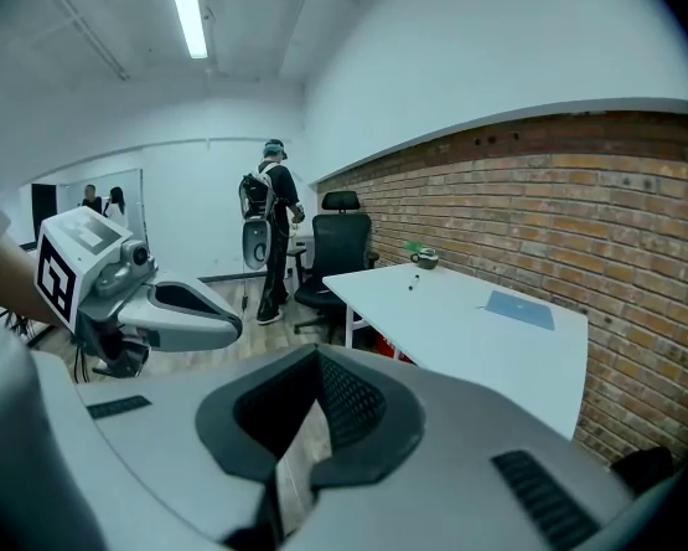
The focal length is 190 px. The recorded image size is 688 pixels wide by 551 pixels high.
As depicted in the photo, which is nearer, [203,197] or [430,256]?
[430,256]

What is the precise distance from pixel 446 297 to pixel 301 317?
1474 millimetres

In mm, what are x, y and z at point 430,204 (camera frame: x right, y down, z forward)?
(533, -417, 1047)

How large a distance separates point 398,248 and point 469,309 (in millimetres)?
895

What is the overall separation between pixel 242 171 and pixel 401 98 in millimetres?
2272

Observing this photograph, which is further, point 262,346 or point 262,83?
point 262,83

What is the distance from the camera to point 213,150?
188.2 centimetres

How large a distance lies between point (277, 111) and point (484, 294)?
326.0cm

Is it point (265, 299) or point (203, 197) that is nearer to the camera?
point (265, 299)

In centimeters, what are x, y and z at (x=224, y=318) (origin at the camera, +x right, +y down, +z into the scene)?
(-10.5, 4.1, 14.8)

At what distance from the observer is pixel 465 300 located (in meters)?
0.57

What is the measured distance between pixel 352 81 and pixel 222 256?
269.6 cm

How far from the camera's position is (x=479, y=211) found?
0.80 meters

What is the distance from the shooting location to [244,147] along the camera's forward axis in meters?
2.06

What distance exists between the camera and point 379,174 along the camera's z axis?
139.2cm

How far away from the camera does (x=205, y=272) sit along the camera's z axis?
2.35m

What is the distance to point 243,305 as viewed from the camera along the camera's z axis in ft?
6.31

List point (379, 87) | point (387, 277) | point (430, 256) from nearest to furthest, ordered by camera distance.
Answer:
point (387, 277), point (430, 256), point (379, 87)

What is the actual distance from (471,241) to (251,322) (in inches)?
72.99

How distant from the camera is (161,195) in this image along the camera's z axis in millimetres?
1731

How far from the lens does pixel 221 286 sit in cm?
236.3

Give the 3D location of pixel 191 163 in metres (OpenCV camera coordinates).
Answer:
(-2.074, -1.515, 1.795)

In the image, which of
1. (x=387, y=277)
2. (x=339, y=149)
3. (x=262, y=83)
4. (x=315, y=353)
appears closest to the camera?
(x=315, y=353)
